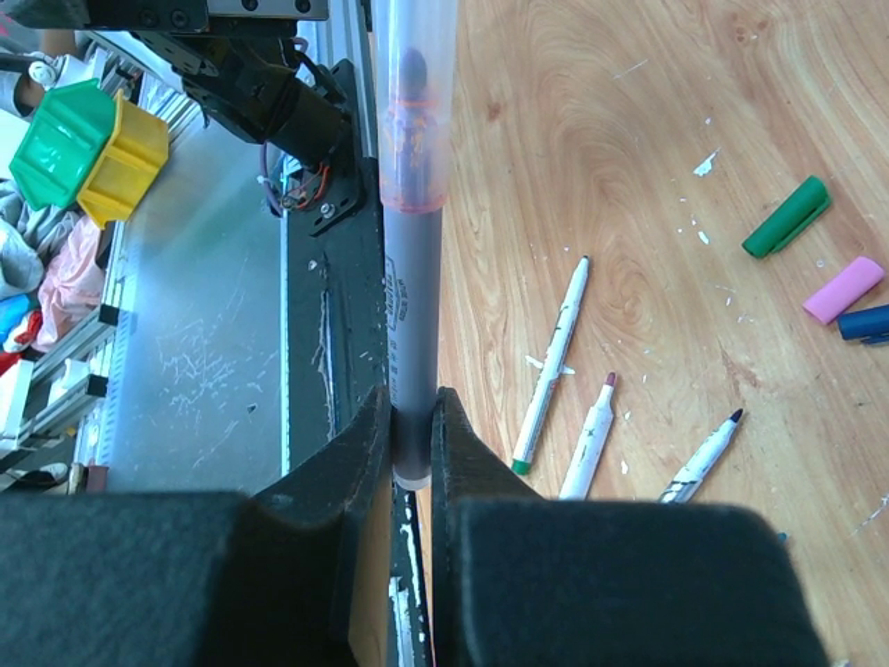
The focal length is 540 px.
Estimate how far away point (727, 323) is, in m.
0.260
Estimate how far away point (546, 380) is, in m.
0.302
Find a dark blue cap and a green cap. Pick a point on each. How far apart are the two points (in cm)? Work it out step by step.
Dark blue cap: pixel (868, 325), depth: about 21.6 cm
Green cap: pixel (810, 200), depth: about 24.3 cm
Difference in the image plane: about 5.7 cm
Depth difference = 24.3 - 21.6 = 2.7 cm
Distance = sqrt(difference in the image plane^2 + depth difference^2) = sqrt(5.7^2 + 2.7^2) = 6.3 cm
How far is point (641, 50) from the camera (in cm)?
33.8
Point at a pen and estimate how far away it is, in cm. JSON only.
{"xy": [557, 350], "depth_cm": 30.4}
